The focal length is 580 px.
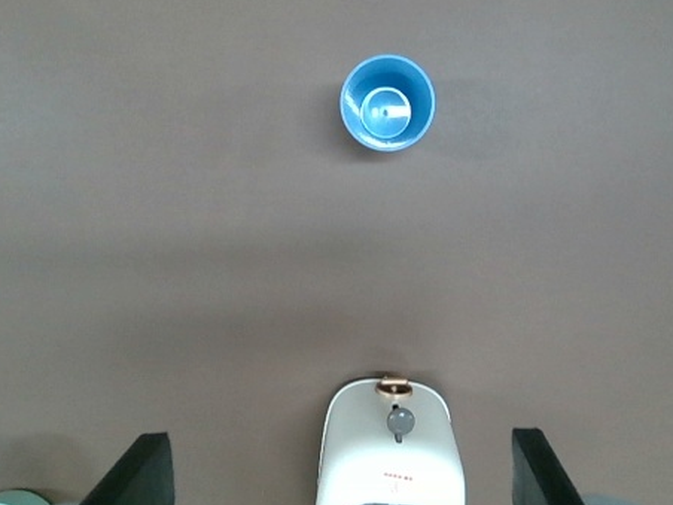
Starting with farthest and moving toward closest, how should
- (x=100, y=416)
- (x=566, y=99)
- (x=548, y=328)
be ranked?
(x=100, y=416), (x=548, y=328), (x=566, y=99)

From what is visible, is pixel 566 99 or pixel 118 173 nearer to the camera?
pixel 566 99

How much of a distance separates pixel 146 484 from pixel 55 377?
605 mm

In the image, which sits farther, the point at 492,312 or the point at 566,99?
the point at 492,312

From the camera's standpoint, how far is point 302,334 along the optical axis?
2.114 feet

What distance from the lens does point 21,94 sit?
623mm

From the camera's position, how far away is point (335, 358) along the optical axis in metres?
0.646

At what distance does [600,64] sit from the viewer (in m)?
0.572

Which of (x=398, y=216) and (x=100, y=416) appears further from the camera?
(x=100, y=416)

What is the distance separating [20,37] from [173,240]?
0.858 ft

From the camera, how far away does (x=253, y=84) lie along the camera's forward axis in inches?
23.76

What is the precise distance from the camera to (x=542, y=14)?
569 millimetres

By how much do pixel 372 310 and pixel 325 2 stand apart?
329mm

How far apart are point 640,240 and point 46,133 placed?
2.122 feet

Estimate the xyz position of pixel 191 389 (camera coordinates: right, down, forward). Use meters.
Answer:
(-0.161, 0.153, 0.665)

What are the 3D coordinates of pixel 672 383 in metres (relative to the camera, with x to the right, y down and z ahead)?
(0.377, 0.148, 0.622)

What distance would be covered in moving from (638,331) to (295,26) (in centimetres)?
49.5

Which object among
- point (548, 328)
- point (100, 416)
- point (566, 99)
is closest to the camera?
point (566, 99)

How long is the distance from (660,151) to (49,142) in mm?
650

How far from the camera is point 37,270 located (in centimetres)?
65.4

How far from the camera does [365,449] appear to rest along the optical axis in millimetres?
507

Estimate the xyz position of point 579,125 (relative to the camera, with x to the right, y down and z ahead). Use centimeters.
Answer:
(25.7, -13.3, 58.4)

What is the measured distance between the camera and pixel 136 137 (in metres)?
0.622
